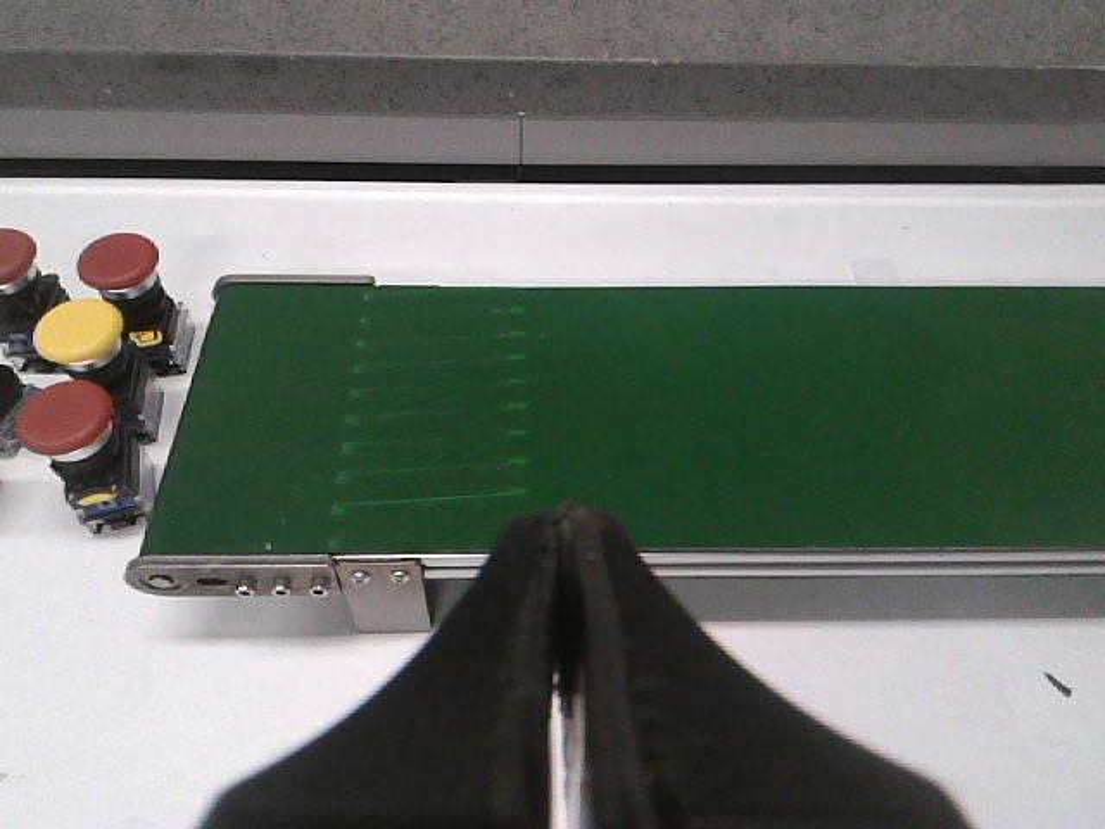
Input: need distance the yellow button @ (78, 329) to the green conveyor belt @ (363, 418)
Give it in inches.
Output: Just about 5.5in.
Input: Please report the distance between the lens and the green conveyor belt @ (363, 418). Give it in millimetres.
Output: The green conveyor belt @ (363, 418) sits about 376mm away.
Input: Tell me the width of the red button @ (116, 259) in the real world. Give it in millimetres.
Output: I'd put it at 37mm.
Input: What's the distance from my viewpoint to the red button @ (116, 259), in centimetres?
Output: 41.9cm, roughly.
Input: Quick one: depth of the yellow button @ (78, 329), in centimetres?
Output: That's 39.1cm.
